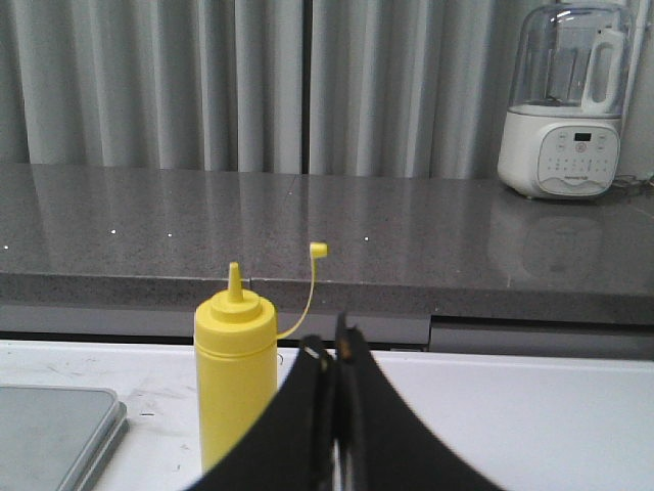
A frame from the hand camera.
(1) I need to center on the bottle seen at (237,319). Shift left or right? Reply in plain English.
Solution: Confirmed: left.
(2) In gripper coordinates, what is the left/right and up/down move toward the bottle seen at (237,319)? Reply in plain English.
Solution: The gripper should go 68 mm to the left and 116 mm down.
